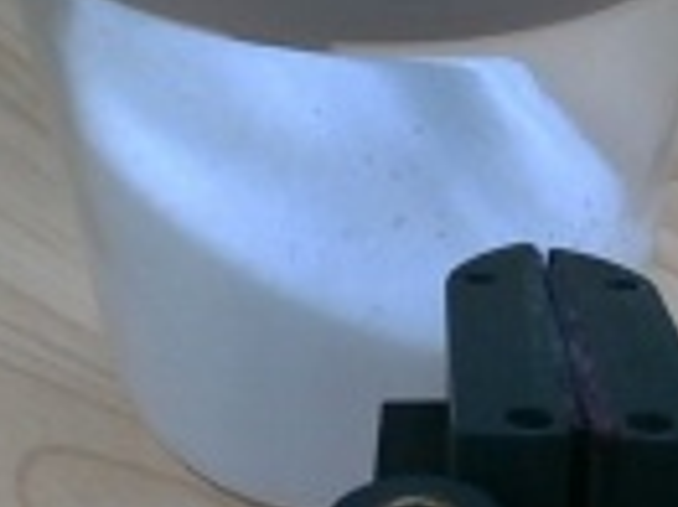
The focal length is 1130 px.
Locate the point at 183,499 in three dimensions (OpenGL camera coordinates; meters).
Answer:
(-0.020, -0.033, -0.152)

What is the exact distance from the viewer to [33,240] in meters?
0.190

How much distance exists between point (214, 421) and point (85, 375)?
3.5cm

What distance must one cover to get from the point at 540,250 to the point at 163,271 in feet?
0.139

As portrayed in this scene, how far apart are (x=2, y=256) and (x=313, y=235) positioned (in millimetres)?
88

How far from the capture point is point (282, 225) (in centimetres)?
11.5

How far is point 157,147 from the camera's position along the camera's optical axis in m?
0.114

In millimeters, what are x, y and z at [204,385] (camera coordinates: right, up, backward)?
(-16, -16, -137)

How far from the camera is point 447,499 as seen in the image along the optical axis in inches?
2.96

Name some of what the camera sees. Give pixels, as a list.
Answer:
- jar wall [354,204]

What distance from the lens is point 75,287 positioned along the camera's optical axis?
182 mm

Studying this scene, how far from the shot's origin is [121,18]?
0.103m

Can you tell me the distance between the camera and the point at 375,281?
11.2cm

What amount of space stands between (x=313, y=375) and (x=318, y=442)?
14 mm

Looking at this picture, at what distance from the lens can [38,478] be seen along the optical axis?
0.155m
